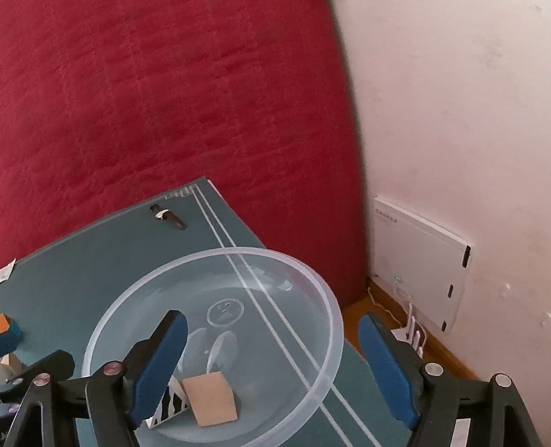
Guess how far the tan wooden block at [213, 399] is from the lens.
15.3 cm
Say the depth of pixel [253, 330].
22.6 cm
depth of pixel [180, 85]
59.3 cm
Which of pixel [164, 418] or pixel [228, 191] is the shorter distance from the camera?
pixel [164, 418]
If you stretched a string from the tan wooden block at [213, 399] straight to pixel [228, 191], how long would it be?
62.7 cm
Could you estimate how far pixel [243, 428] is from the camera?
14.4 cm
